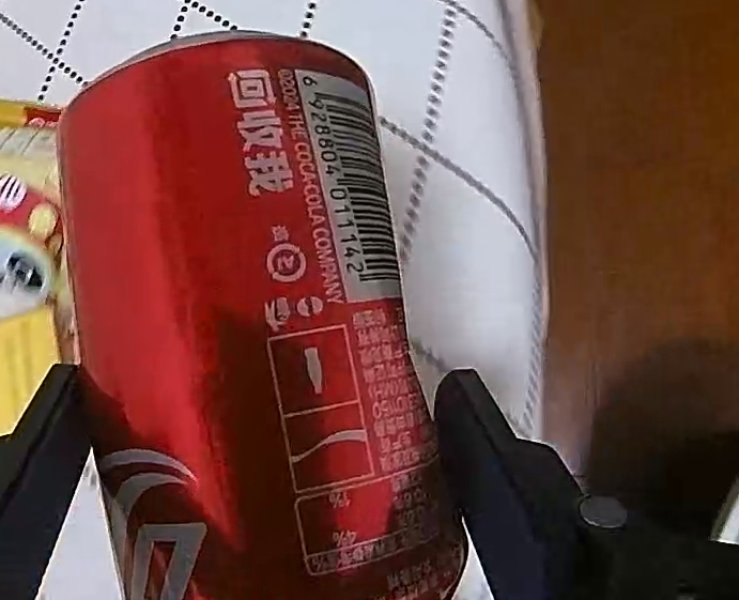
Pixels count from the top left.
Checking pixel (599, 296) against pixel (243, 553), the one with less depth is pixel (243, 553).
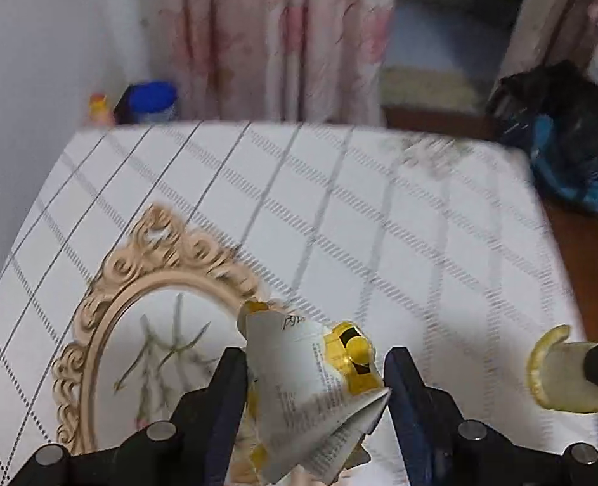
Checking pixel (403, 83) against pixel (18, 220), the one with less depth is pixel (18, 220).
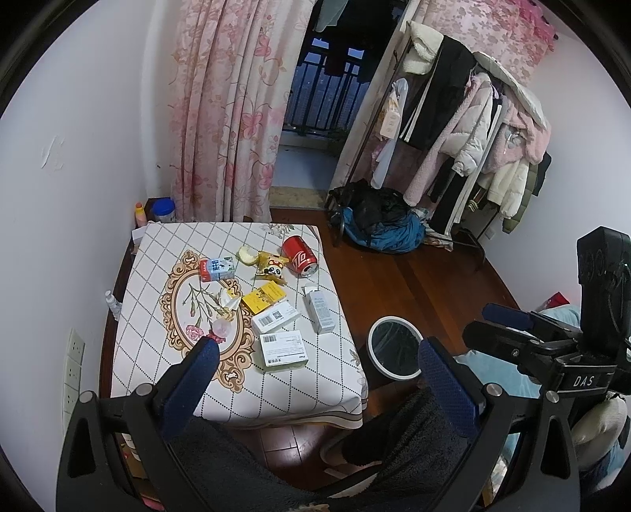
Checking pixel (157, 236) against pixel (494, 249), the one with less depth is pixel (157, 236).
